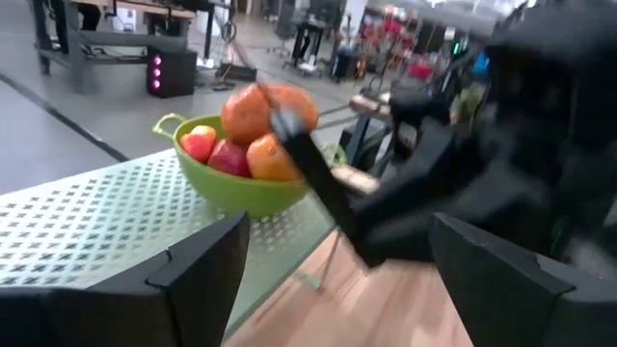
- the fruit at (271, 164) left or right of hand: left
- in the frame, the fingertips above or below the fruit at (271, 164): below
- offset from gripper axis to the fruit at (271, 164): 0.045 metres to the left, 0.026 metres down
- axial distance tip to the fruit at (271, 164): 0.157 metres
